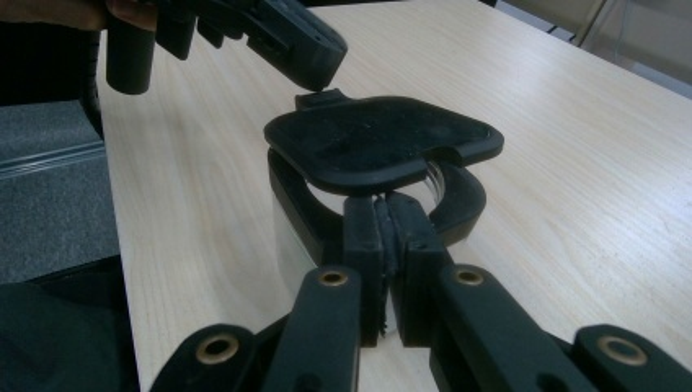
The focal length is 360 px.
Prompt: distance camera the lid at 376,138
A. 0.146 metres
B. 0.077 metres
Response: A.

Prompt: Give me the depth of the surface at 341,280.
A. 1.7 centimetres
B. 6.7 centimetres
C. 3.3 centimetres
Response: B.

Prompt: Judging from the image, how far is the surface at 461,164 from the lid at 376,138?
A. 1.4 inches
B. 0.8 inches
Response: A.

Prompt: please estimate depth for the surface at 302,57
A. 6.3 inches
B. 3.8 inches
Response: A.

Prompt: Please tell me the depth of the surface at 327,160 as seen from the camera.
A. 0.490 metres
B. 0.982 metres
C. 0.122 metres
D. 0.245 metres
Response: C.

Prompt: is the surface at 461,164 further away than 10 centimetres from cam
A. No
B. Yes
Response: B.

